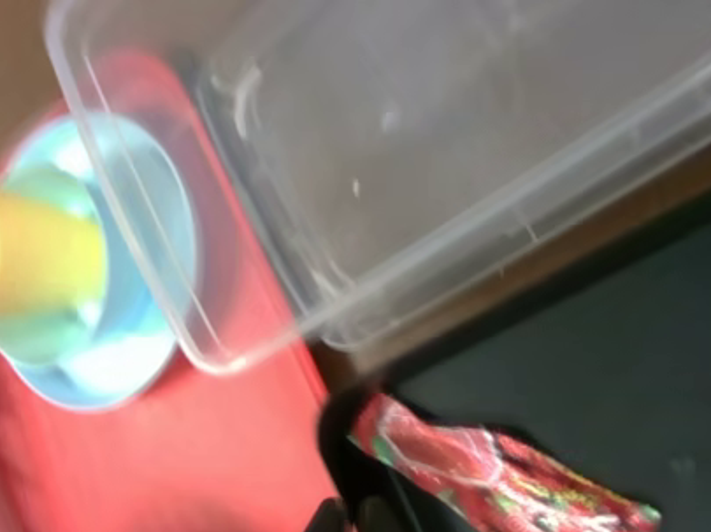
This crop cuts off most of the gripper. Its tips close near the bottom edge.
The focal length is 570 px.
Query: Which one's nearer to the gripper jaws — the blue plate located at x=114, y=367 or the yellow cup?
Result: The yellow cup
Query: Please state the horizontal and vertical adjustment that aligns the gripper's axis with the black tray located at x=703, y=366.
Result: 5.7 inches to the right / 1.8 inches down
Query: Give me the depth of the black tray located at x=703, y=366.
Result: 9.2 inches
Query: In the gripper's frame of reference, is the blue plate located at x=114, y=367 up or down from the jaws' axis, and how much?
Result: 4.3 inches down
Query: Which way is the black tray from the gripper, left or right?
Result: Right
